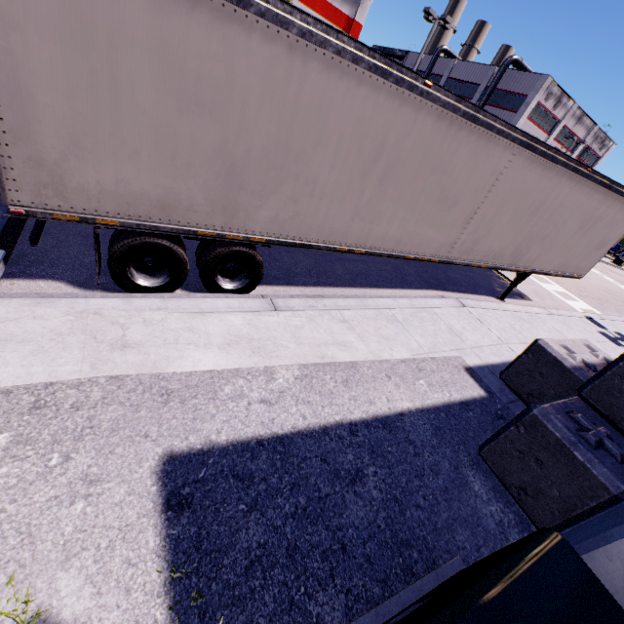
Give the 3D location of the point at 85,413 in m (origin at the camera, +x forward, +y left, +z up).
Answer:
(2.61, 1.89, -0.85)

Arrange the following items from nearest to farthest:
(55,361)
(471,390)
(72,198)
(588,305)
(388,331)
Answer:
1. (55,361)
2. (72,198)
3. (471,390)
4. (388,331)
5. (588,305)

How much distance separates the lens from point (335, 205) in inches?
205

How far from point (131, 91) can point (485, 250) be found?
25.1 ft

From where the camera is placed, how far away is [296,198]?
15.9 feet

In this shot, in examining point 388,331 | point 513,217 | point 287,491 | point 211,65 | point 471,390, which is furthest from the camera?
point 513,217

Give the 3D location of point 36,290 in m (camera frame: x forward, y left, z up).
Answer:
(4.36, 3.85, 0.31)

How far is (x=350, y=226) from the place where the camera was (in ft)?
18.4

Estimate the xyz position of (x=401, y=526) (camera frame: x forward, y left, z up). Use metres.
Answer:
(2.87, -0.82, -1.98)

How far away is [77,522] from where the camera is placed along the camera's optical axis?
207 centimetres

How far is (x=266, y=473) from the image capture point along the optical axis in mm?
2773

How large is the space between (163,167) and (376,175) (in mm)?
3203

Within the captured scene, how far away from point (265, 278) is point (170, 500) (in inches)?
180

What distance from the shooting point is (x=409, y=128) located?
15.8 feet

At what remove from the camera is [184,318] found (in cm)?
402

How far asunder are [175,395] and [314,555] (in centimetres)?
183

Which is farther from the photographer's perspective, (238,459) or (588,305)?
(588,305)

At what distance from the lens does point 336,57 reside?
3.82m

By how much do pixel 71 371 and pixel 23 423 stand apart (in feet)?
1.89

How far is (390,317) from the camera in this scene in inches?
245

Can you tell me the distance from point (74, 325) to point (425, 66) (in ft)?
223

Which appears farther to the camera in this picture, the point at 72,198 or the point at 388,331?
the point at 388,331

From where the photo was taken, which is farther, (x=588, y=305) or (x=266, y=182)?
(x=588, y=305)
